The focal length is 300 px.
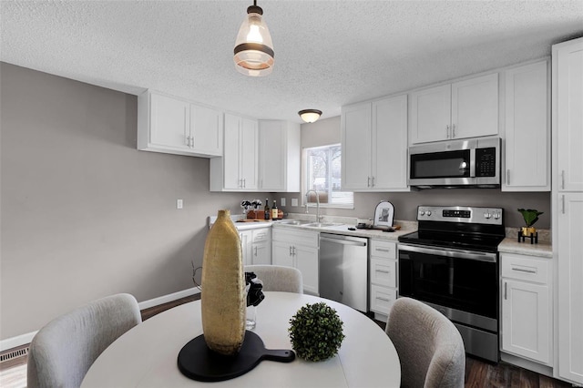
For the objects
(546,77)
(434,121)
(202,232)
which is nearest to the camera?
(546,77)

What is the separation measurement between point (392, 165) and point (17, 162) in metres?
3.42

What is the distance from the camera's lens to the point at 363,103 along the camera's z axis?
338 centimetres

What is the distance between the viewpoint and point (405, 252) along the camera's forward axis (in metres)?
2.72

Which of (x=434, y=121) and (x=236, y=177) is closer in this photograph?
(x=434, y=121)

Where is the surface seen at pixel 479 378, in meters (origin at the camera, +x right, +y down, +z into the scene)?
(1.32, 1.29, 2.10)

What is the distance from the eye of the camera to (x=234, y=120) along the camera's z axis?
3.92m

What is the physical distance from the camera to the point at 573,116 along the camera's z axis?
77.8 inches

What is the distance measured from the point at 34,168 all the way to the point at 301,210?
3091 mm

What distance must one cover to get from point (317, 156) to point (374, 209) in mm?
1251

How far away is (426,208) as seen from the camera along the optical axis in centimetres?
316

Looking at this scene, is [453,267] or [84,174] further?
[84,174]

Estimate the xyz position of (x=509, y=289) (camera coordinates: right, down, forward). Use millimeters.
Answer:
(1606, 701, 2205)

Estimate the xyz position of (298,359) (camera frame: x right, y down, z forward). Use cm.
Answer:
(2, 53, 96)

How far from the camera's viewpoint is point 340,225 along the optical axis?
12.7ft

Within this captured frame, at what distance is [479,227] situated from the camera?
283cm

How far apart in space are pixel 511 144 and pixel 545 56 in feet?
2.24

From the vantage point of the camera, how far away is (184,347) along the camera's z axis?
103 centimetres

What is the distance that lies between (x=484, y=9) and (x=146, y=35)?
211cm

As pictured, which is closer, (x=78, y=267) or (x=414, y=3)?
(x=414, y=3)

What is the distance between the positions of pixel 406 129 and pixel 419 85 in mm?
433

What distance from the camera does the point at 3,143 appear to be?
2445 mm

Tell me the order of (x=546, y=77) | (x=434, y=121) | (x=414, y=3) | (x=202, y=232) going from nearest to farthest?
(x=414, y=3) < (x=546, y=77) < (x=434, y=121) < (x=202, y=232)
